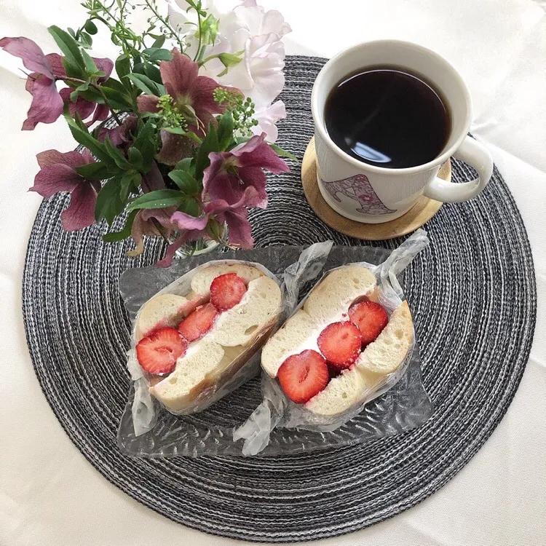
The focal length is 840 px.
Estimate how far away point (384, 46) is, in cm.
50.4
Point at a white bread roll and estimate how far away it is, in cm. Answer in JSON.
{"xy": [333, 311], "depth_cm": 52.8}
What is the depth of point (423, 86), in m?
0.51
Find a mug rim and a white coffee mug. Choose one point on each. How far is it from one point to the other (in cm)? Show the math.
Mug rim: at (385, 169), depth ≈ 47.5 cm
White coffee mug: at (384, 183), depth ≈ 48.6 cm
Gap in the image plane ≈ 0.7 cm
Depth gap = 48.6 - 47.5 = 1.1 cm
Straight-line distance = √(gap in the image plane² + depth gap²) = √(0.7² + 1.1²) = 1.3 cm
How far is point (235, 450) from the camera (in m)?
0.53
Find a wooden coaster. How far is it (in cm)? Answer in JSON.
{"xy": [358, 227], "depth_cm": 55.9}
